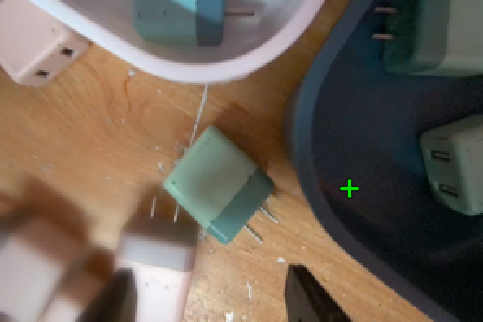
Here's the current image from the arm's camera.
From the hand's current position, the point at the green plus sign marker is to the right.
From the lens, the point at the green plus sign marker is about 15.5 cm away.
